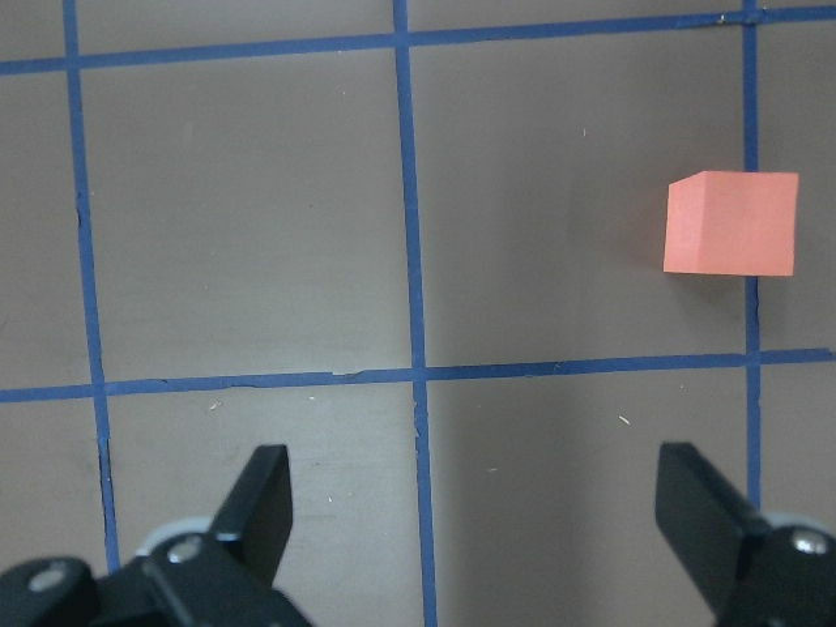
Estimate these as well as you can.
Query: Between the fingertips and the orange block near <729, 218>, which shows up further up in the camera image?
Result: The orange block near <729, 218>.
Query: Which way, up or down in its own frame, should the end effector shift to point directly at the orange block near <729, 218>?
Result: Up.
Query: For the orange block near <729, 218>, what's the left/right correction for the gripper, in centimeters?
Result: 16.8cm to the right.
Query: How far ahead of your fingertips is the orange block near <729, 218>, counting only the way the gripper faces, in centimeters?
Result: 23.4cm.
